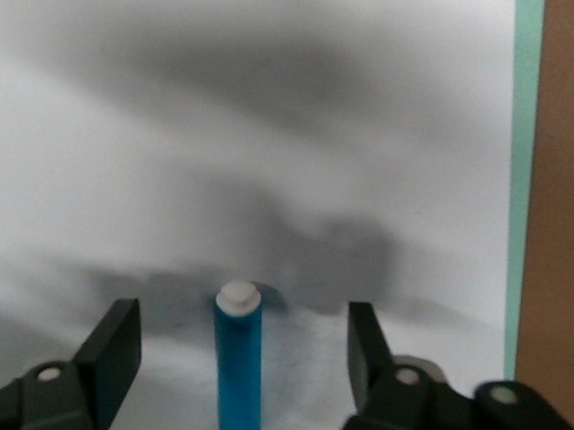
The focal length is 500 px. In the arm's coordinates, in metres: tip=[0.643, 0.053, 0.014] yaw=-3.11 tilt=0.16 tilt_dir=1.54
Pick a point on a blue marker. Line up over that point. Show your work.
Blue marker: at (239, 312)
Where the gripper would land: (248, 321)
Error right in the picture ≈ -0.003 m
Error up in the picture ≈ 0.003 m
Picture right, in the arm's axes = (cos(yaw), sin(yaw)) = (cos(-3.11), sin(-3.11)) = (-1.000, -0.032)
Picture up, in the arm's axes = (-sin(yaw), cos(yaw)) = (0.032, -1.000)
Move = error right × picture right + error up × picture up = -0.003 × (-1.000, -0.032) + 0.003 × (0.032, -1.000) = (0.003, -0.003) m
New position = tip + move = (0.643, 0.053) + (0.003, -0.003) = (0.646, 0.050) m
Distance to move = √(0.003² + (-0.003)²) = 0.004 m
Lined up before moving (within 0.02 m)? 0.004 < 0.02, so yes
